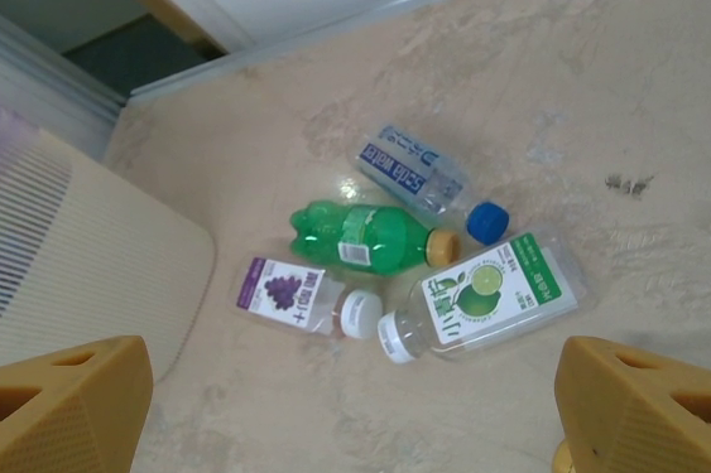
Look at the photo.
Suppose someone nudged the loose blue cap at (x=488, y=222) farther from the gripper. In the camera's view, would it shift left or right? right
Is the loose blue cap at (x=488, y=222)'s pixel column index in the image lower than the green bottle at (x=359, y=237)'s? no
